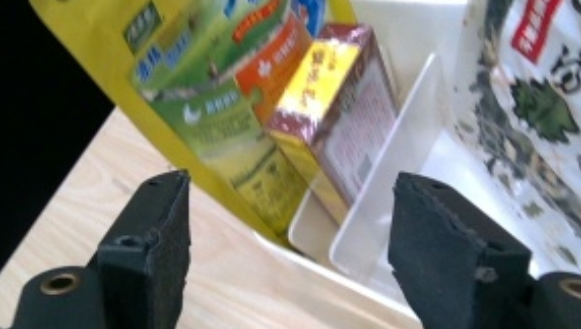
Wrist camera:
Give the 3D distance separating the spot at <57, 260> and the tall yellow pouch near <224, 57>. In cm, please. Roughly is fine. Format: JSON
Answer: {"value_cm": 29}
please estimate depth for the spot at <352, 173>
In cm, please. Roughly is fine. Format: JSON
Answer: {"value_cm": 21}
Okay, the tall yellow pouch near <224, 57> versus the spot at <240, 327>: which one's closer to the camera? Format: JSON
Answer: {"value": "tall yellow pouch near <224, 57>"}
Farther one, the spot at <498, 141> or the spot at <214, 47>? Format: JSON
Answer: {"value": "spot at <498, 141>"}
How far off is the spot at <443, 15> from whoever took this picture? In cm, please. Roughly is fine. Format: JSON
Answer: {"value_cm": 23}
Give the depth of the spot at <57, 260> relative to the camera. In cm, please. Roughly is fine. Format: JSON
Answer: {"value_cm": 37}
How far is the spot at <216, 271> from where the picture was taken? In cm, please. Roughly is fine. Format: JSON
Answer: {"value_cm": 30}
